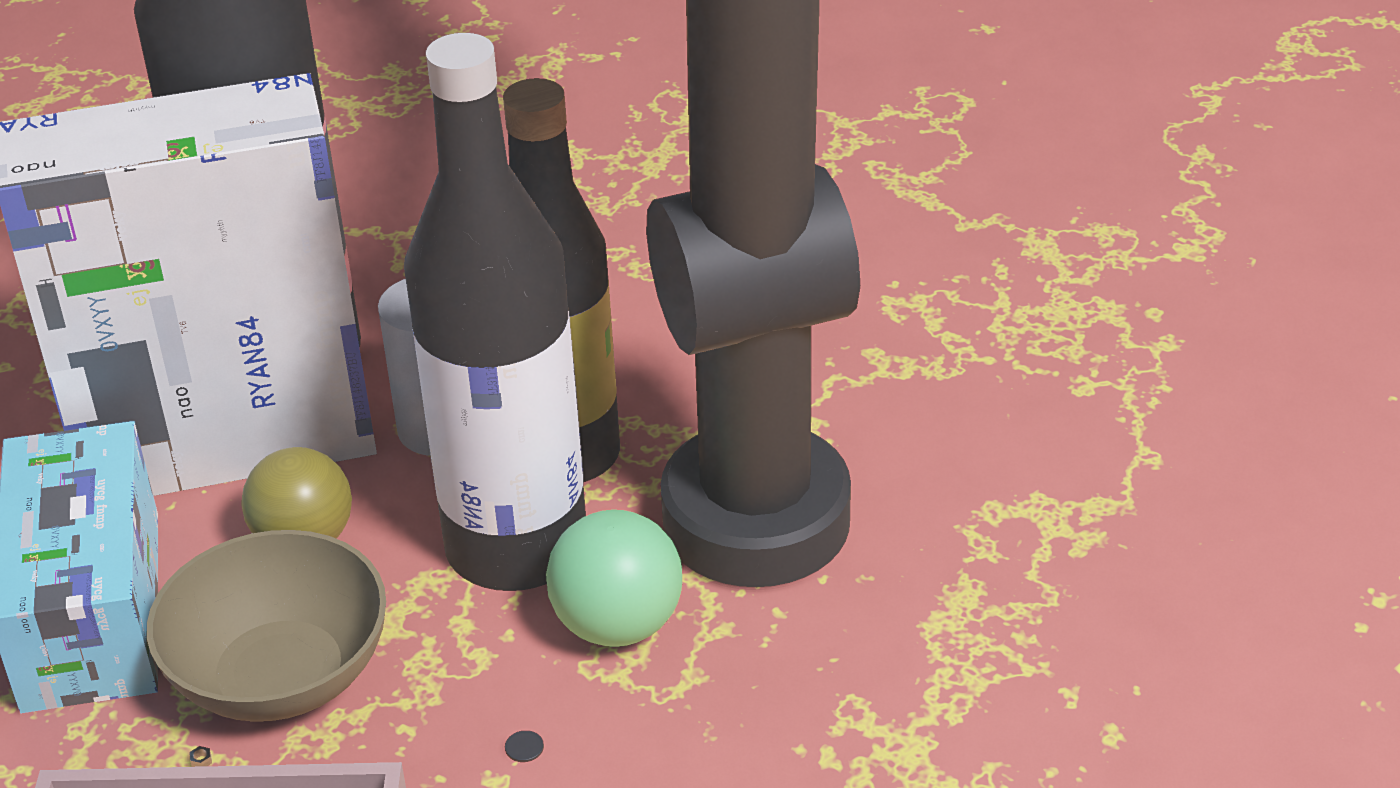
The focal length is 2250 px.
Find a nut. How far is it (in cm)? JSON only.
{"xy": [199, 753], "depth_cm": 108.3}
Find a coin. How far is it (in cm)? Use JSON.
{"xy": [524, 746], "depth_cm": 108.0}
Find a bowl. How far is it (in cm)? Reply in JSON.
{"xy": [268, 624], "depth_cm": 114.4}
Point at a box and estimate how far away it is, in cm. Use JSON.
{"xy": [77, 567], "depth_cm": 108.9}
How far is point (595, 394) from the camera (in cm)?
119.2
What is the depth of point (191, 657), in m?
1.115
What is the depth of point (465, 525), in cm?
114.0
